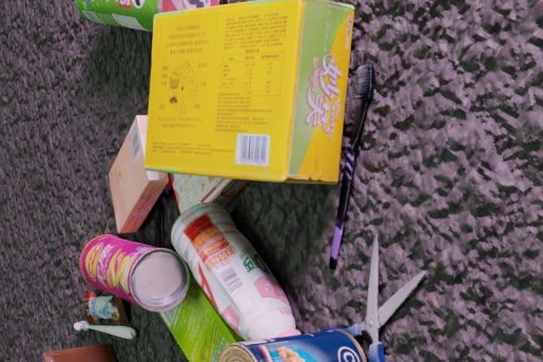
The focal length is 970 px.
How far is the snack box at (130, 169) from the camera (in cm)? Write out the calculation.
Opposite edges: (144, 115), (119, 233)
Actual size across the view ≈ 14.4 cm
Size in the image = sqrt((144 - 119)^2 + (233 - 115)^2) = 121 px
Distance from the camera = focal length * actual size / size in the image = 970 * 14.4 / 121 = 115.4 cm
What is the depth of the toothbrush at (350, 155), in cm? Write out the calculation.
Opposite edges: (360, 66), (335, 267)
Actual size across the view ≈ 17.6 cm
Size in the image = sqrt((360 - 335)^2 + (267 - 66)^2) = 203 px
Distance from the camera = focal length * actual size / size in the image = 970 * 17.6 / 203 = 84.1 cm
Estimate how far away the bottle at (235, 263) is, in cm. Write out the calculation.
Opposite edges: (187, 210), (278, 338)
Actual size across the view ≈ 15.6 cm
Size in the image = sqrt((278 - 187)^2 + (338 - 210)^2) = 157 px
Distance from the camera = focal length * actual size / size in the image = 970 * 15.6 / 157 = 96.4 cm
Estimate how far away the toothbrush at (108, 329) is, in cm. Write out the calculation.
Opposite edges: (74, 323), (137, 334)
Actual size across the view ≈ 8.7 cm
Size in the image = sqrt((137 - 74)^2 + (334 - 323)^2) = 64 px
Distance from the camera = focal length * actual size / size in the image = 970 * 8.7 / 64 = 131.9 cm
